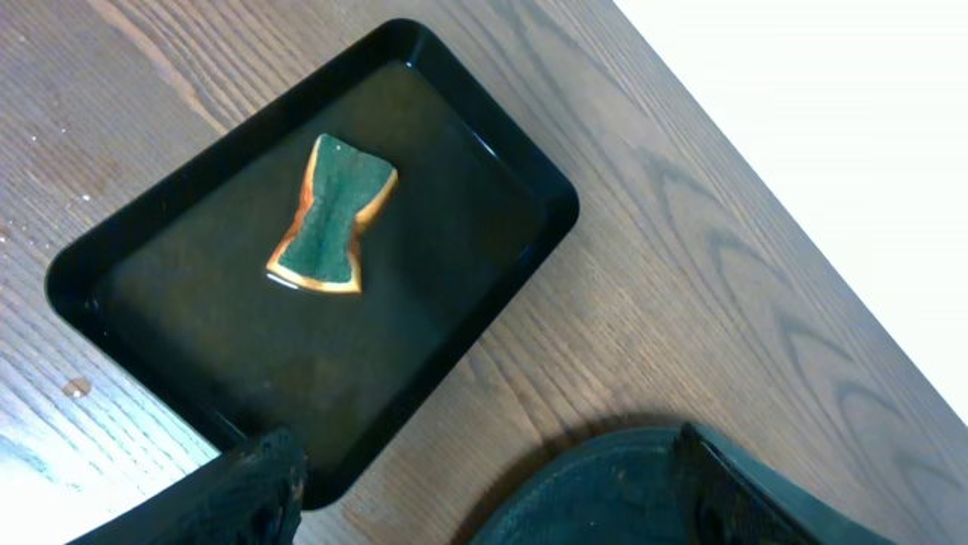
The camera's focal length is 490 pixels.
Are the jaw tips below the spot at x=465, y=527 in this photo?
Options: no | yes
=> no
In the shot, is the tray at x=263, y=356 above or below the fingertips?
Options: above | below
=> above
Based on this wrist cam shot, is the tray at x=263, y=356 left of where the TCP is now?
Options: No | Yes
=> Yes
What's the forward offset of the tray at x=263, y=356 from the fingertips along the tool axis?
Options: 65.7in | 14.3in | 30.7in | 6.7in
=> 6.7in
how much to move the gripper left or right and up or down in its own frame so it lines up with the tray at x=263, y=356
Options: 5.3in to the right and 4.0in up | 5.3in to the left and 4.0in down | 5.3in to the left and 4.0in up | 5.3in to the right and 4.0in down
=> 5.3in to the left and 4.0in down
